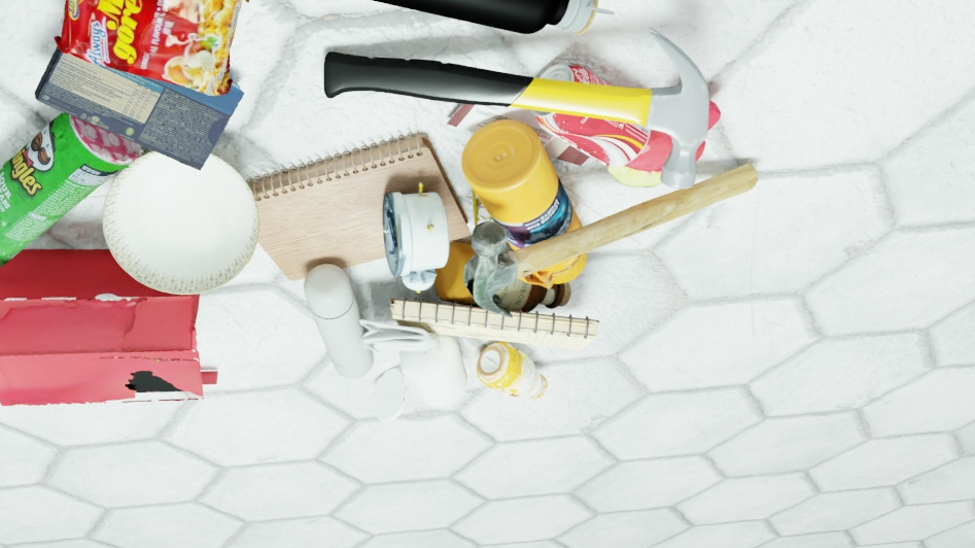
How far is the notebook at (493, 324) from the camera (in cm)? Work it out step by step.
Edge pixels: (391, 313), (596, 336)
Actual size across the line of sight ≈ 23.5 cm
Apparent size = √((596 - 391)² + (336 - 313)²) = 206 px
Focal length ≈ 940 px
Distance = focal length × actual size / apparent size = 940 × 23.5 / 206 = 107.2 cm
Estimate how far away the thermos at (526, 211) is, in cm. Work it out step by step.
Edge pixels: (485, 124), (565, 283)
Actual size across the line of sight ≈ 17.8 cm
Apparent size = √((565 - 485)² + (283 - 124)²) = 178 px
Distance = focal length × actual size / apparent size = 940 × 17.8 / 178 = 94.0 cm
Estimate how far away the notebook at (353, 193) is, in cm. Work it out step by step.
Edge pixels: (258, 235), (452, 187)
Actual size across the line of sight ≈ 20.5 cm
Apparent size = √((452 - 258)² + (235 - 187)²) = 200 px
Distance = focal length × actual size / apparent size = 940 × 20.5 / 200 = 96.3 cm
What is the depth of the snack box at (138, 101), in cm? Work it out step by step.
Edge pixels: (52, 59), (224, 131)
Actual size across the line of sight ≈ 15.5 cm
Apparent size = √((224 - 52)² + (131 - 59)²) = 186 px
Distance = focal length × actual size / apparent size = 940 × 15.5 / 186 = 78.3 cm
